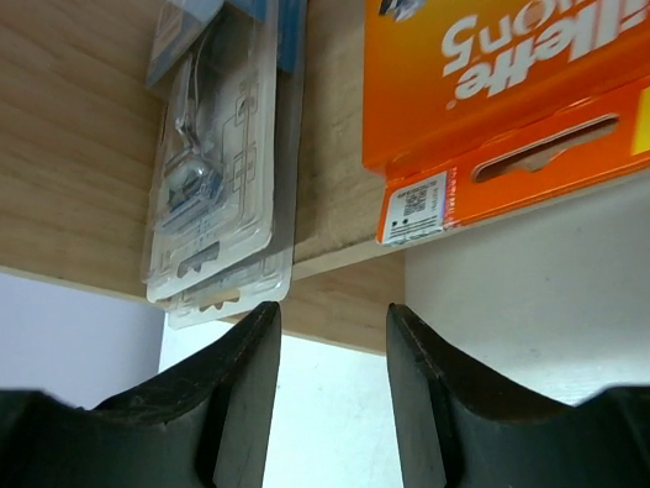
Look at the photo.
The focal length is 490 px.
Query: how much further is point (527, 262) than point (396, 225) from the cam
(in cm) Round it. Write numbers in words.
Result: twenty-one centimetres
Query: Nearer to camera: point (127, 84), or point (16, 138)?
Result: point (16, 138)
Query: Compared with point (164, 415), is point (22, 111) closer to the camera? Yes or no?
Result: no
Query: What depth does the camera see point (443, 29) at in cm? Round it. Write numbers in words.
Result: fourteen centimetres
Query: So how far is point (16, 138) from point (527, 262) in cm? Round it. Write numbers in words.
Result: thirty-three centimetres
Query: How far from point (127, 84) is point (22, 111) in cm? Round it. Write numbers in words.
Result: six centimetres
